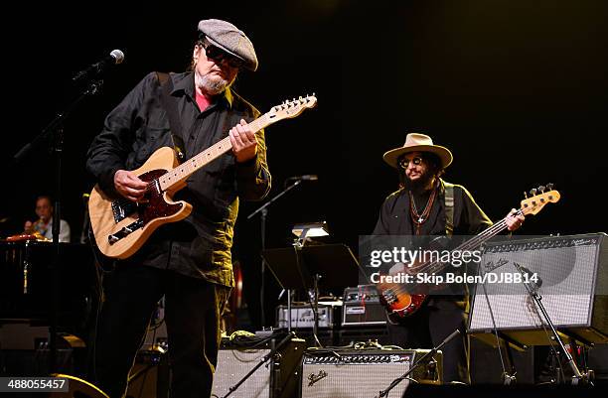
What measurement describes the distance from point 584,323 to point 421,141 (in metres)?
2.05

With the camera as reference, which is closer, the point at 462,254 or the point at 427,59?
the point at 462,254

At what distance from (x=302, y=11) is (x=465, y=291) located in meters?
4.90

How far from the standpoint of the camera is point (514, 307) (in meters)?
5.32

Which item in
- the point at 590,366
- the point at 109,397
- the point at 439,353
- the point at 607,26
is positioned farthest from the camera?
the point at 607,26

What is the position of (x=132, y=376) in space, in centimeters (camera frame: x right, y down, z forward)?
(-126, 131, 598)

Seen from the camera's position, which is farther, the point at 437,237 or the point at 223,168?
the point at 437,237

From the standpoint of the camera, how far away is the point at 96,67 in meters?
4.08

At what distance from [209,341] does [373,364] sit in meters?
1.80

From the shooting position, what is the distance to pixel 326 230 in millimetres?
7316

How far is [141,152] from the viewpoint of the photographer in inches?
146

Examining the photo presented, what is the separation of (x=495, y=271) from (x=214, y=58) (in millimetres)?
2717

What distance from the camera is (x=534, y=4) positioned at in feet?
28.3

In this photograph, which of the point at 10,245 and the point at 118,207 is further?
the point at 10,245

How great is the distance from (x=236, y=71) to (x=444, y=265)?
2522mm

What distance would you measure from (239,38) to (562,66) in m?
5.93

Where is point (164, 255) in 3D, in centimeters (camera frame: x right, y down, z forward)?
(-59, 24, 342)

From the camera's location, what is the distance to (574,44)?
28.1 ft

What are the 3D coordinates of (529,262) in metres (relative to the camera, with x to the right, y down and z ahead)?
(1.48, 0.42, 5.34)

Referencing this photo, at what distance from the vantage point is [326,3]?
30.3 feet

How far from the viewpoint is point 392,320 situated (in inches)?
218

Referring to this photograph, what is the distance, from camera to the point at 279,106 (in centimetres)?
379

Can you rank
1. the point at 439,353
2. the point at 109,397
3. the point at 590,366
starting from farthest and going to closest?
the point at 590,366 → the point at 439,353 → the point at 109,397
